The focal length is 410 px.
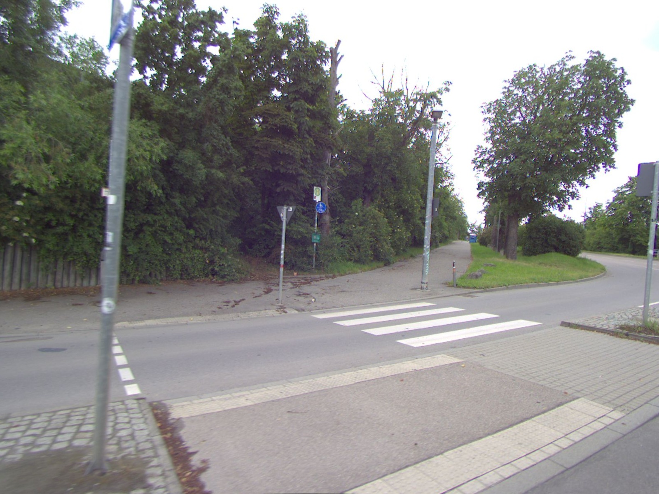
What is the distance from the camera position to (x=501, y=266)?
20.6 m

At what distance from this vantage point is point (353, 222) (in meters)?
20.9

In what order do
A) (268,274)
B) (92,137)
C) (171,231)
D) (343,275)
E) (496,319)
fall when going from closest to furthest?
1. (496,319)
2. (92,137)
3. (171,231)
4. (268,274)
5. (343,275)

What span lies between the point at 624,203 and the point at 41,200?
71978mm

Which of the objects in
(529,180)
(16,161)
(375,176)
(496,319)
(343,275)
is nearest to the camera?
(496,319)

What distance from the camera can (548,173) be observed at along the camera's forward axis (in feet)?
106

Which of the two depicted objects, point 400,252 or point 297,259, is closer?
point 297,259

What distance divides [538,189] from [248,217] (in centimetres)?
2034

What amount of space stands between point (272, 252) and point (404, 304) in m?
7.30

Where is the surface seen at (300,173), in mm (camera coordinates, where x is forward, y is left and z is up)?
(14168, 1036, 2475)

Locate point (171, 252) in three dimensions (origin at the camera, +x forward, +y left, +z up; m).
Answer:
(12.40, 4.92, -0.17)

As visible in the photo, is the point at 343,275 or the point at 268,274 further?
the point at 343,275

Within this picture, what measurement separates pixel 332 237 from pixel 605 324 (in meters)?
10.4

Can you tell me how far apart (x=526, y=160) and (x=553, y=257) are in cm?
694

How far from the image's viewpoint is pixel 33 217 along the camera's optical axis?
9378mm

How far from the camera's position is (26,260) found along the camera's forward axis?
31.6ft

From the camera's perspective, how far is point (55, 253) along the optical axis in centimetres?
1003

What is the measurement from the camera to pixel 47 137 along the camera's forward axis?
956 cm

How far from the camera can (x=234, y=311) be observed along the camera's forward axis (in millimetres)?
9019

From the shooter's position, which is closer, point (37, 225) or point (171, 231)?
point (37, 225)

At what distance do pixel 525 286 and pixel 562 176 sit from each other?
52.3 feet

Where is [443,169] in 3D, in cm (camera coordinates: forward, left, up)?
(5048, -1394, 915)

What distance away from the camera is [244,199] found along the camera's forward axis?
19.0 m
